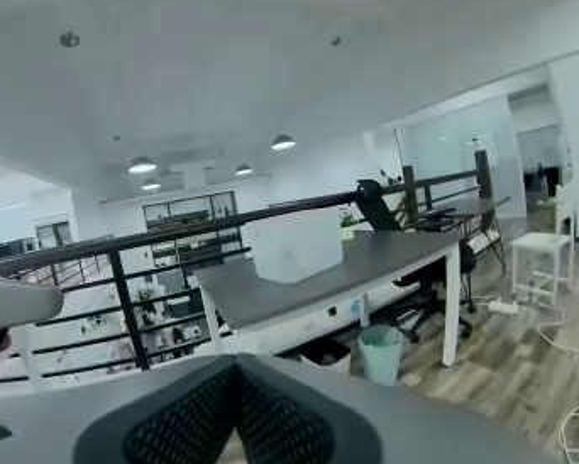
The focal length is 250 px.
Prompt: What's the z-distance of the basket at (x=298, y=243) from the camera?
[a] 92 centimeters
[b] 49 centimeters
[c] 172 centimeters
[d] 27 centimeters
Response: a

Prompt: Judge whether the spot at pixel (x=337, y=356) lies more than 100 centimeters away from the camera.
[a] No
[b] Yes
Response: b

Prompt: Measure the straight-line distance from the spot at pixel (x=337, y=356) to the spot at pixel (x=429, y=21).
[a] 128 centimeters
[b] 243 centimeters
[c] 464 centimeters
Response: c

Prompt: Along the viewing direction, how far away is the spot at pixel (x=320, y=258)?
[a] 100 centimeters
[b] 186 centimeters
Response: a

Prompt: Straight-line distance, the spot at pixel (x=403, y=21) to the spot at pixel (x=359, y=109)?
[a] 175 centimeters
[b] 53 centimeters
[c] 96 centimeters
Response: a

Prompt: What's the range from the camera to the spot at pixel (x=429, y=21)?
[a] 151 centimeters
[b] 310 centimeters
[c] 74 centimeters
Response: b

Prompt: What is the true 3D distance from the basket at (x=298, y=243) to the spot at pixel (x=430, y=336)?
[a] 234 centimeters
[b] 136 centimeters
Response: b

